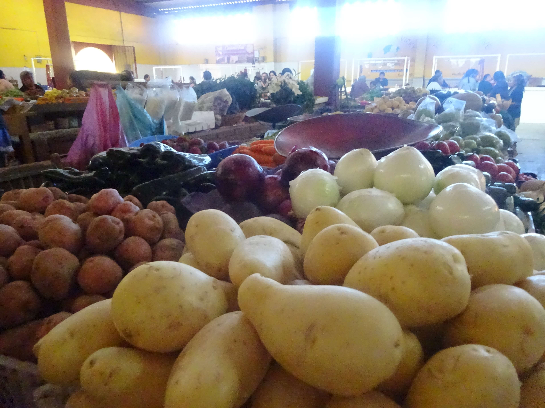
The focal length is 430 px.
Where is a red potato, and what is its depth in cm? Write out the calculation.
Location: (54, 273)
Opposite edges: (48, 298), (61, 248)
Span in pixels = √((61 − 48)² + (298 − 248)²) = 52 px
Real span ≈ 6.6 cm
Depth = focal length × real span ÷ span in pixels = 430 × 6.6 ÷ 52 = 54.6 cm
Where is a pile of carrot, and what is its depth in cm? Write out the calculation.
Location: (262, 153)
Opposite edges: (238, 146), (285, 159)
Span in pixels = √((285 − 238)² + (159 − 146)²) = 49 px
Real span ≈ 11.4 cm
Depth = focal length × real span ÷ span in pixels = 430 × 11.4 ÷ 49 = 100.0 cm
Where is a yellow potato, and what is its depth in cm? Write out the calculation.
Location: (325, 334)
Opposite edges: (238, 296), (397, 365)
Span in pixels = √((397 − 238)² + (365 − 296)²) = 173 px
Real span ≈ 14.1 cm
Depth = focal length × real span ÷ span in pixels = 430 × 14.1 ÷ 173 = 35.0 cm
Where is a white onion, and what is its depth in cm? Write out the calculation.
Location: (463, 211)
Opposite edges: (429, 211), (499, 211)
Span in pixels = 499 − 429 = 70 px
Real span ≈ 8.7 cm
Depth = focal length × real span ÷ span in pixels = 430 × 8.7 ÷ 70 = 53.4 cm
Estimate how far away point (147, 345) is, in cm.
38.8
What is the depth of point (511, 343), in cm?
36.9
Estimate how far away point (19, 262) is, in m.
0.562
